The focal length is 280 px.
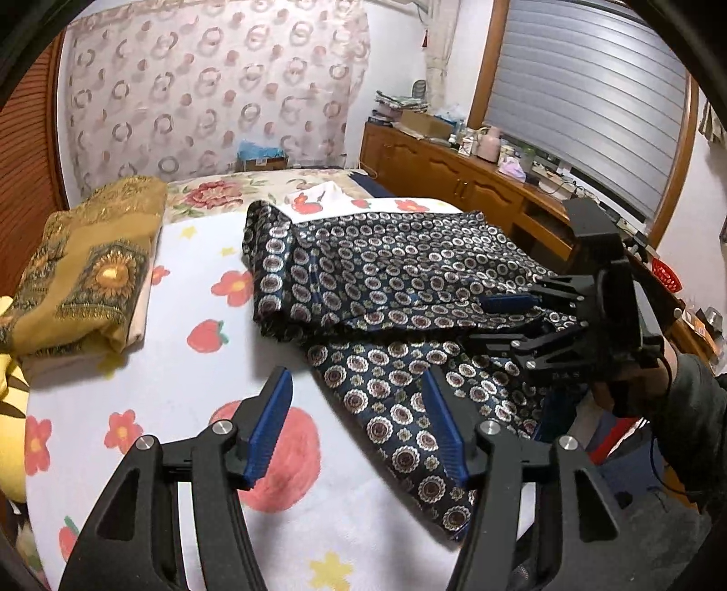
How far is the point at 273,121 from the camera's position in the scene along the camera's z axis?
1.675 meters

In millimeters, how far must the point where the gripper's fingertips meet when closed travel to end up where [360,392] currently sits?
54

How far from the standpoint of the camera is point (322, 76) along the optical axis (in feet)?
5.129

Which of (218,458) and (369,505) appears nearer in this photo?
(218,458)

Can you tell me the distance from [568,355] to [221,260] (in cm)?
33.1

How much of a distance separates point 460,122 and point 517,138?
45.7 cm

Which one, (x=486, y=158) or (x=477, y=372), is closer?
(x=477, y=372)

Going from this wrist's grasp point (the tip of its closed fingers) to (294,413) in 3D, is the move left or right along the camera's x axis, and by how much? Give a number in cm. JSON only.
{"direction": "left", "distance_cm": 4.1}

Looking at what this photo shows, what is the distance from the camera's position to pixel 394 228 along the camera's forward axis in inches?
15.19

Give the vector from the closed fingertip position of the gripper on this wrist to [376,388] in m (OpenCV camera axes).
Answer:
(0.014, 0.020, 0.053)

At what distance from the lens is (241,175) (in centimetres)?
123.0

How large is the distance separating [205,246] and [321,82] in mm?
2066

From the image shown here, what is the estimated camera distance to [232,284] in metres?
0.256

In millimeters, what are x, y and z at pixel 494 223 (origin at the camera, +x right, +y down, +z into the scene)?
(744, -449, 1342)

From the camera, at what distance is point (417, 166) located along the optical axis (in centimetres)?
170.8

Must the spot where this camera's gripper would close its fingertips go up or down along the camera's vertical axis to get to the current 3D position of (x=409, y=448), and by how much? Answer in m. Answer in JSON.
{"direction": "down", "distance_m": 0.050}

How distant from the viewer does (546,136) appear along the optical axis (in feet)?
4.018

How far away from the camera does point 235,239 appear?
1.032 ft

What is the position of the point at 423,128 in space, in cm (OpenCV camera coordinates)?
(45.2, -121.1, 159.6)

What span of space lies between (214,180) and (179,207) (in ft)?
1.046

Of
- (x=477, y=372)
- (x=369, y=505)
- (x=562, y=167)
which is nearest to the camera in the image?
(x=369, y=505)

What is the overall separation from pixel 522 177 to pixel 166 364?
5.623ft

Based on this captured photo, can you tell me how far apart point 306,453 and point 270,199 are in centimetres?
109.4

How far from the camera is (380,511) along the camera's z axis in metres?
0.135

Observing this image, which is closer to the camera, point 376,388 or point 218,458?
point 218,458

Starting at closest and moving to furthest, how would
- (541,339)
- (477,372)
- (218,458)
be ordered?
(218,458), (541,339), (477,372)

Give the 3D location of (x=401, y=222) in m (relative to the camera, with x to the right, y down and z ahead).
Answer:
(0.066, -0.124, 0.397)
